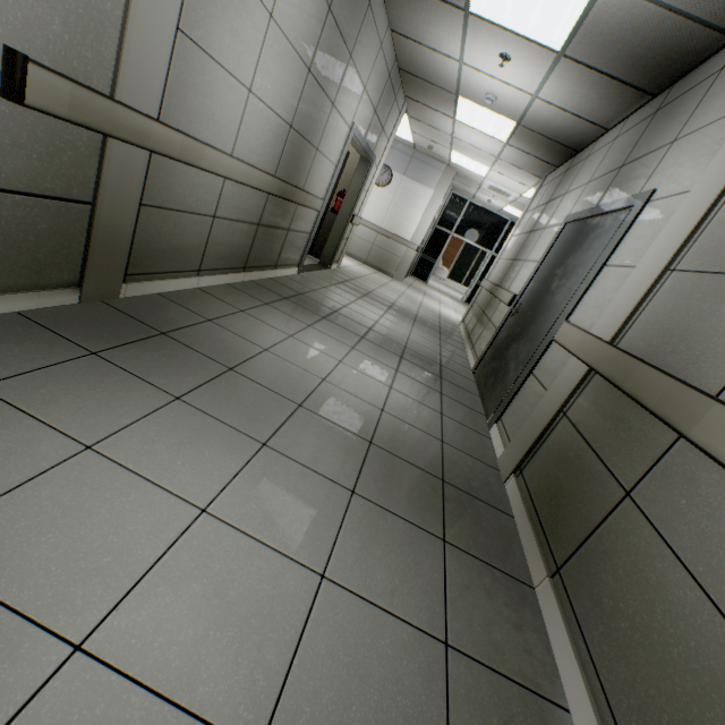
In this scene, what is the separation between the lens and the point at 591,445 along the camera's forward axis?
189 cm

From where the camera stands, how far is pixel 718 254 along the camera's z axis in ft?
5.57

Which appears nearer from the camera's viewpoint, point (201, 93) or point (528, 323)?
point (201, 93)

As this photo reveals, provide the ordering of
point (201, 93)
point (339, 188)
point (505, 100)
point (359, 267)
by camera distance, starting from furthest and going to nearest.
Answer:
point (359, 267) > point (339, 188) > point (505, 100) > point (201, 93)

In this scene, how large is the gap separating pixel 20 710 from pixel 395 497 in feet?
4.73

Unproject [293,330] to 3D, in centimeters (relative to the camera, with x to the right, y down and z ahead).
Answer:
(-65, -30, 341)

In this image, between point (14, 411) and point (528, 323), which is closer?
point (14, 411)

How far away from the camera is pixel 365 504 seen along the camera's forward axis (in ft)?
5.74

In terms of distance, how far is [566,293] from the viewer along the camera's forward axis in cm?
315

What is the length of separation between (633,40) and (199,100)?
11.2 ft

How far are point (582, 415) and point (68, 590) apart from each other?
2.37 meters

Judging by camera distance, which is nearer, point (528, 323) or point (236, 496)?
point (236, 496)

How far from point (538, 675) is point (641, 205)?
2950 mm

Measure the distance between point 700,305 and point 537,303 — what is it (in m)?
2.18

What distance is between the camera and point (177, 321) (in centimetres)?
256

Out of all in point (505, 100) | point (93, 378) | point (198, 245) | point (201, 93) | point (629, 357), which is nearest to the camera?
point (93, 378)

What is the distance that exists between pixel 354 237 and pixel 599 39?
805 cm

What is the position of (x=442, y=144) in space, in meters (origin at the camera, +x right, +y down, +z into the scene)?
(1.79, -4.89, 8.13)

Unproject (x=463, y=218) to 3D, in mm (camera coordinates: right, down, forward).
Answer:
(3645, -5192, 13031)

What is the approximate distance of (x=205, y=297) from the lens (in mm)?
3182

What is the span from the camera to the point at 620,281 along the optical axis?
243 centimetres

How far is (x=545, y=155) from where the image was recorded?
602 centimetres

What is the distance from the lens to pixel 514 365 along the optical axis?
352 cm
